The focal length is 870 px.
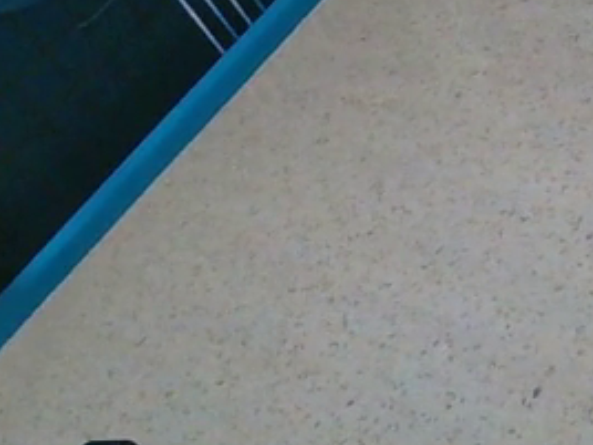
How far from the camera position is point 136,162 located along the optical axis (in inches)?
29.38

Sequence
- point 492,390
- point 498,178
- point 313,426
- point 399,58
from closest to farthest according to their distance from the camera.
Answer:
point 492,390
point 313,426
point 498,178
point 399,58

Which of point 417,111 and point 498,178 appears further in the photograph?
point 417,111

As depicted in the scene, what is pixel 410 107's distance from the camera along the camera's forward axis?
0.552m

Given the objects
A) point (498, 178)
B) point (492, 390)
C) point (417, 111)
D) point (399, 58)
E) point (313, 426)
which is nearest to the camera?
point (492, 390)

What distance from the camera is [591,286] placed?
371 millimetres

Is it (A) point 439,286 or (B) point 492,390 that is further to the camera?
(A) point 439,286

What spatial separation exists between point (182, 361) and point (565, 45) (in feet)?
0.946

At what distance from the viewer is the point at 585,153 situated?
43.2cm

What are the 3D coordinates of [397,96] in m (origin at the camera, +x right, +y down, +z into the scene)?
(0.066, -0.081, 0.570)

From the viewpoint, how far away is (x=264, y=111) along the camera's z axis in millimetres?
657

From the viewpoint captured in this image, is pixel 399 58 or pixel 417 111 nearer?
pixel 417 111

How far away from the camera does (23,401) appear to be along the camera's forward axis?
0.571 metres

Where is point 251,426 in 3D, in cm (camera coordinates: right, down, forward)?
(-2.2, 10.2, 43.6)

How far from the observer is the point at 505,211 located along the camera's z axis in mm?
437

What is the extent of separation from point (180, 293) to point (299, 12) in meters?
0.333

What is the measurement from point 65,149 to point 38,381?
0.219 m

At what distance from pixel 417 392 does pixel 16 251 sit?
0.429 metres

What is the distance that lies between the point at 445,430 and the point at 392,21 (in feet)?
1.197

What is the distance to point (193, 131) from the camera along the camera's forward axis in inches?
28.92

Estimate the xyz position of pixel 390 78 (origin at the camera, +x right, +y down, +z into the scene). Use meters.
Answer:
(0.064, -0.096, 0.589)

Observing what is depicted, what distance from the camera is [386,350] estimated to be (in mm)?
418

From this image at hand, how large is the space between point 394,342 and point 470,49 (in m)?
0.229
